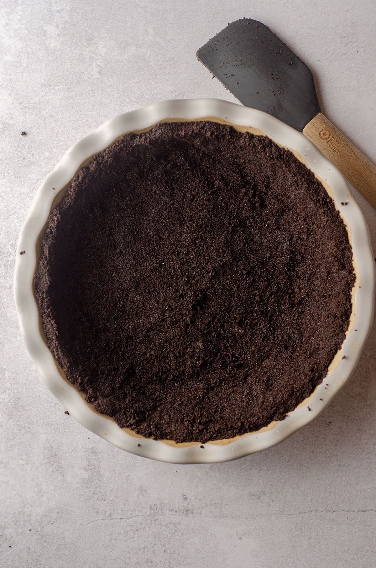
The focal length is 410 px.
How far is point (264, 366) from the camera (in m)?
0.303
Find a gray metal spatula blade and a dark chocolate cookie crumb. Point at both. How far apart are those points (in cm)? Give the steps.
Gray metal spatula blade: at (262, 71), depth ≈ 31.7 cm
Dark chocolate cookie crumb: at (196, 283), depth ≈ 29.9 cm
Difference across the image ≈ 17.0 cm
Depth difference = 31.7 - 29.9 = 1.8 cm
Straight-line distance = sqrt(difference across the image^2 + depth difference^2) = sqrt(17.0^2 + 1.8^2) = 17.1 cm
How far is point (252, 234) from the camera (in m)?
0.298
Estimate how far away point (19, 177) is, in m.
0.332
